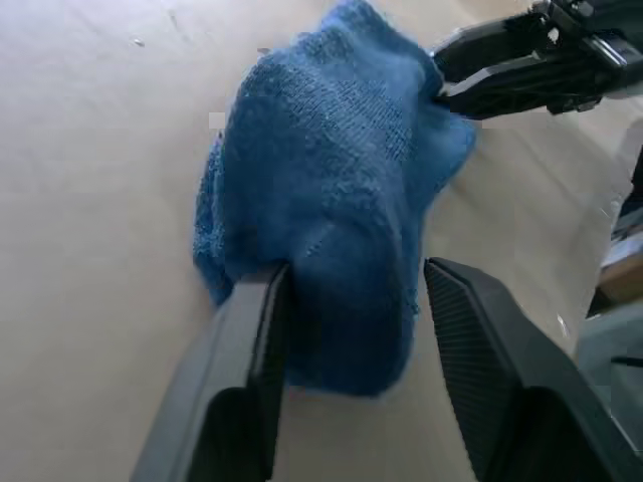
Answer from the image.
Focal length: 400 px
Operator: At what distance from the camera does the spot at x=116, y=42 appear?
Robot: 13.4 centimetres
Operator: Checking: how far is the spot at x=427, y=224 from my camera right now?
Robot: 16.2 centimetres
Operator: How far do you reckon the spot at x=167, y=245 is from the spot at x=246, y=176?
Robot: 2.8 centimetres
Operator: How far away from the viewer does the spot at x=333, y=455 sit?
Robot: 8.7 centimetres
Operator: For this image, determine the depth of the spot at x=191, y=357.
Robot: 7.3 centimetres
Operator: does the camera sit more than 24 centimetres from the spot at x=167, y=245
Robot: no
